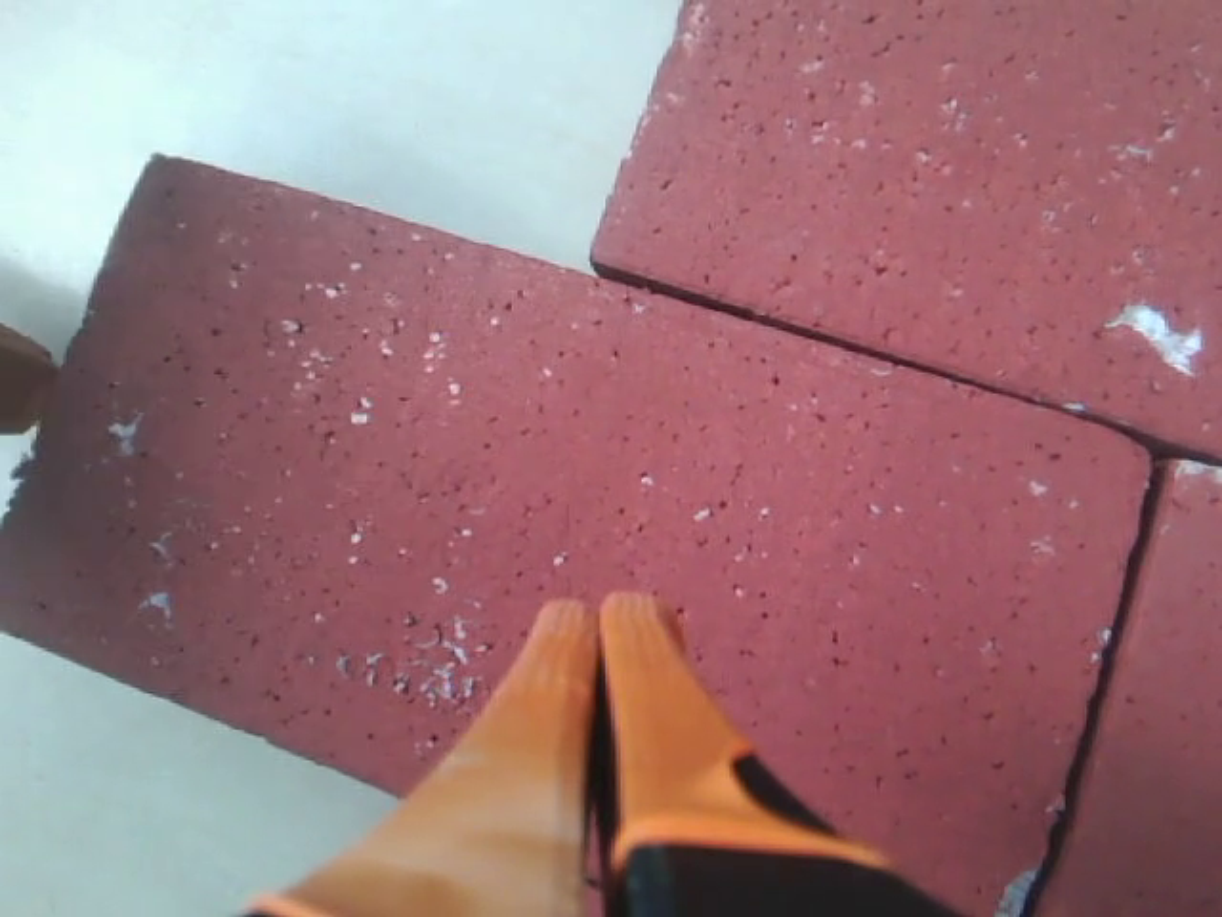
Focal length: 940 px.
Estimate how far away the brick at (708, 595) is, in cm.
20.2
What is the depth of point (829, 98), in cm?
20.7
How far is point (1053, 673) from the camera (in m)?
0.18
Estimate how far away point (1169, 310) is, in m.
0.19
